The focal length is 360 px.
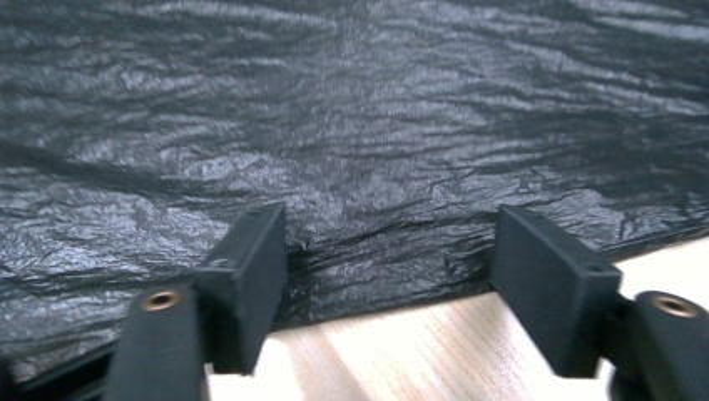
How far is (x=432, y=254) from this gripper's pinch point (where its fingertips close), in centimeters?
2.2

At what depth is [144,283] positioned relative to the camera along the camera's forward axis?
10.7 cm

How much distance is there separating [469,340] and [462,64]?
127 millimetres

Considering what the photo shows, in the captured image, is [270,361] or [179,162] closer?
[270,361]

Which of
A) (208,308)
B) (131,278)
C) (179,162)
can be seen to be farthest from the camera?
(179,162)

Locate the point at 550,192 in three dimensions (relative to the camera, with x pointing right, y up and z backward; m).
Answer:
(0.076, 0.003, -0.139)

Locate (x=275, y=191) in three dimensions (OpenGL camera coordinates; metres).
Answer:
(-0.029, 0.003, -0.136)

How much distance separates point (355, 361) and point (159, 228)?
8.0 centimetres

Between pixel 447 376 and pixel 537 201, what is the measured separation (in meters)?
0.07

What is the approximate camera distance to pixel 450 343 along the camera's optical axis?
0.416ft

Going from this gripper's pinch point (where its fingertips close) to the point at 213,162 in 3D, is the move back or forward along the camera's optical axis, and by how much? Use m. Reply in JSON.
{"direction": "forward", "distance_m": 0.033}

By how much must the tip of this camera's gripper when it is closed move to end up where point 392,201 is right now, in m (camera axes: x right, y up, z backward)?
(0.005, 0.006, -0.021)

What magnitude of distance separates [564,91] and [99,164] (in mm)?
207

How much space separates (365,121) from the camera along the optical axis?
16.5 cm

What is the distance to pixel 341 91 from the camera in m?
0.17

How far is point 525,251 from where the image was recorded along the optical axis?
0.281 ft

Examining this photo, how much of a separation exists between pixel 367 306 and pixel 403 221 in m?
0.03

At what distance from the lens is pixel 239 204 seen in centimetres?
13.0

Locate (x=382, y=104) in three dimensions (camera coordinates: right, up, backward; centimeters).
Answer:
(1.3, 4.5, -17.0)

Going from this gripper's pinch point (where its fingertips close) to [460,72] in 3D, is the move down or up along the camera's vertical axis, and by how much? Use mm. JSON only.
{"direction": "up", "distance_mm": 69}

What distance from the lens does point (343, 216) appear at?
12.7 centimetres

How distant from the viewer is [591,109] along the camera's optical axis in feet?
0.56

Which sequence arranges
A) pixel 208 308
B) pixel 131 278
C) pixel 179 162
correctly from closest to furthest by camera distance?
pixel 208 308 < pixel 131 278 < pixel 179 162

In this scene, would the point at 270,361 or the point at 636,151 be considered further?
the point at 636,151

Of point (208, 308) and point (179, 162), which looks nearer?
point (208, 308)

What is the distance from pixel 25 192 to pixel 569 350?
0.565 ft

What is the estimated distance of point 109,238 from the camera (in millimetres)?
117
